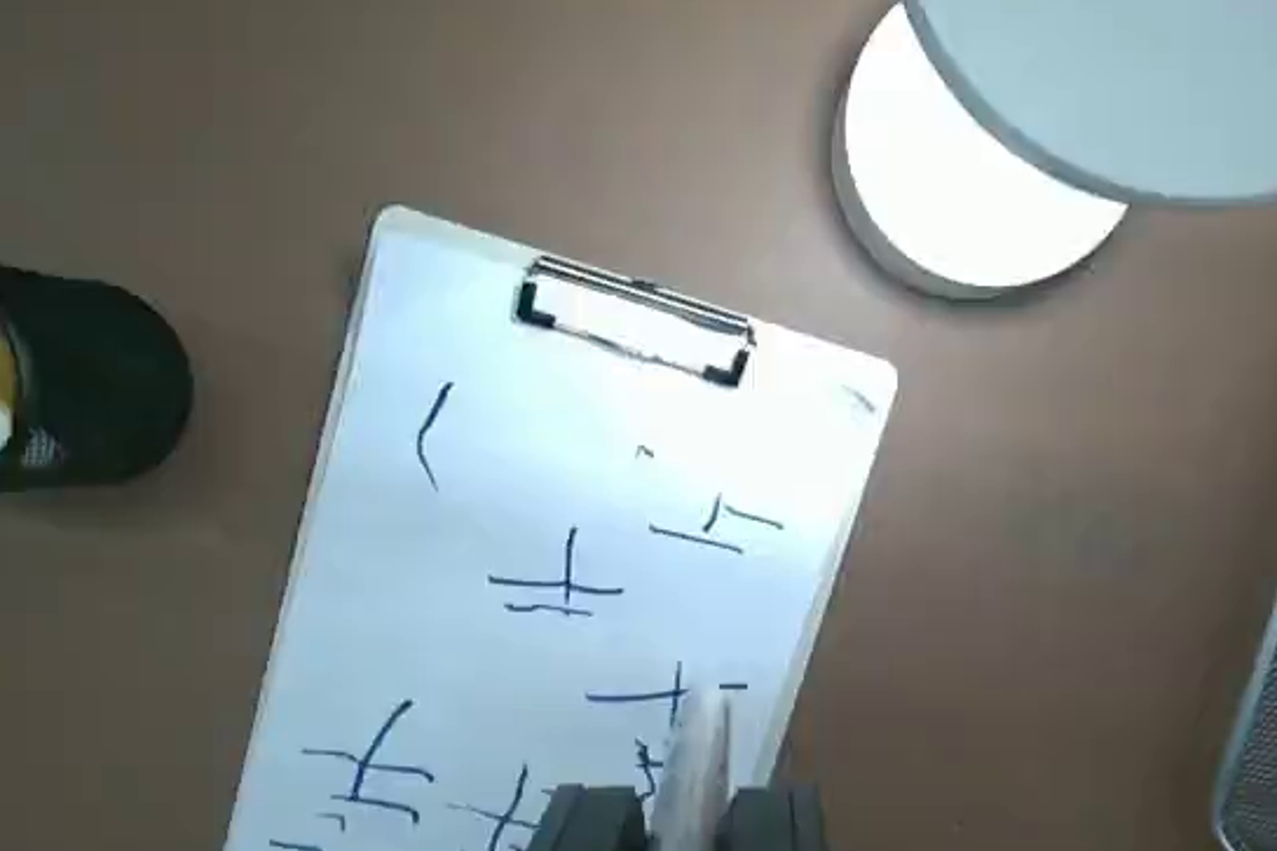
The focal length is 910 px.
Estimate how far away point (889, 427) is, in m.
0.385
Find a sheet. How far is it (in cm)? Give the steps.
Position in the image: (577, 636)
Opposite edges: (292, 549), (802, 673)
Size in pixels = √((802 − 292)² + (673 − 549)²) = 525 px
True size ≈ 22.3 cm
Distance = focal length × true size ÷ size in pixels = 910 × 22.3 ÷ 525 = 38.7 cm
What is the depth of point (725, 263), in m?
0.373
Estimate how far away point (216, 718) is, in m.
0.389
